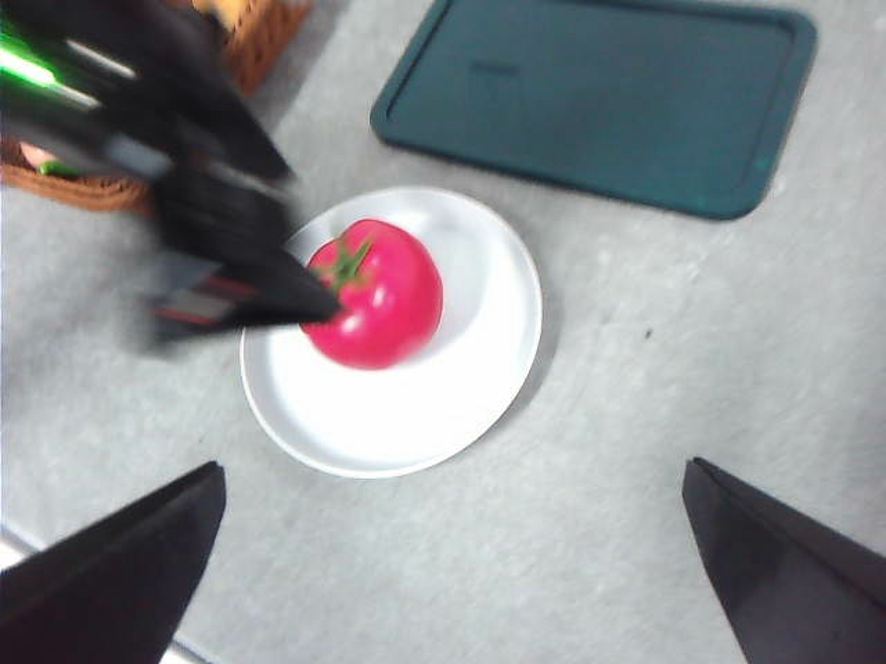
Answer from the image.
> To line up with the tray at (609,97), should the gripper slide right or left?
right
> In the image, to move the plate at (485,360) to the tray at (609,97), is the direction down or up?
up
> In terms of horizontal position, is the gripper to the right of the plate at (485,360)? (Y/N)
N
